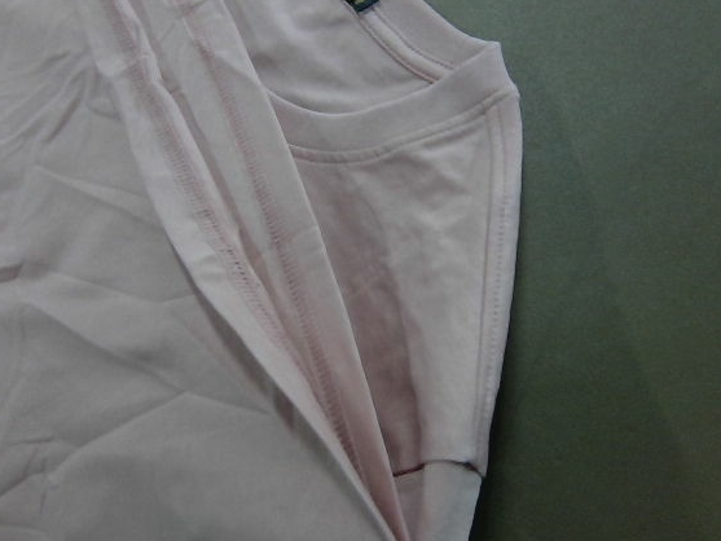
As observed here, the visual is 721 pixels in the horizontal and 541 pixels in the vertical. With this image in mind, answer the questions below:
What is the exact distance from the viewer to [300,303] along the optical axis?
0.705 ft

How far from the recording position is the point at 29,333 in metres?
0.254

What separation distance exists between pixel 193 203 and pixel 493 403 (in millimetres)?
134

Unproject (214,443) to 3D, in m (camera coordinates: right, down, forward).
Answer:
(-0.053, 0.063, 0.218)

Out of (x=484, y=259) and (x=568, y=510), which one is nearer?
(x=568, y=510)

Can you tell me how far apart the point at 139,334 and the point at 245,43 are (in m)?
0.131

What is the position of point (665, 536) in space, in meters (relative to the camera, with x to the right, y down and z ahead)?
(0.095, 0.083, 0.184)

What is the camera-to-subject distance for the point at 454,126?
22.9 centimetres

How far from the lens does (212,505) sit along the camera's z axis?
0.210 meters

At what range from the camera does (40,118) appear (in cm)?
27.9

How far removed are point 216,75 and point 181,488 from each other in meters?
0.167

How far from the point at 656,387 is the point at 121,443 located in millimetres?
196

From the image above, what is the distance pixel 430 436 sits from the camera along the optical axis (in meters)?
0.194

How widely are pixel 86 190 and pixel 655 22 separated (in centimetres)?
23.9

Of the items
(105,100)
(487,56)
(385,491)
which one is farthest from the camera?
(105,100)

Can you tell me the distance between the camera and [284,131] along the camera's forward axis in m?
0.245

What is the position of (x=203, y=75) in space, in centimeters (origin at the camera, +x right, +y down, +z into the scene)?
(-6.7, -8.3, 25.7)

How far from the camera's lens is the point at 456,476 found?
186mm

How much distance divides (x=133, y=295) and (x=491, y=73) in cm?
16.7

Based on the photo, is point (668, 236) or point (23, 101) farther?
point (23, 101)

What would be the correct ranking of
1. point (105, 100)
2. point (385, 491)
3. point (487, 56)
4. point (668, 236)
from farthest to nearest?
point (105, 100)
point (487, 56)
point (668, 236)
point (385, 491)

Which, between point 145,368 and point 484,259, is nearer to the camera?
point 484,259

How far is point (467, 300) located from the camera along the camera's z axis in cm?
21.0
